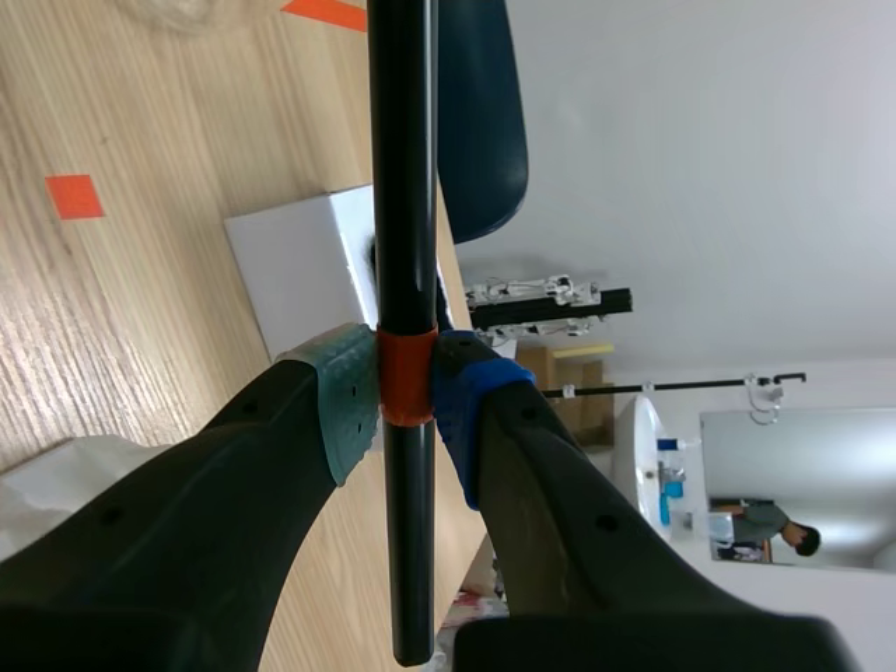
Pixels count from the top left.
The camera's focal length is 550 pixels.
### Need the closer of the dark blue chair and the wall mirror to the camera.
the dark blue chair

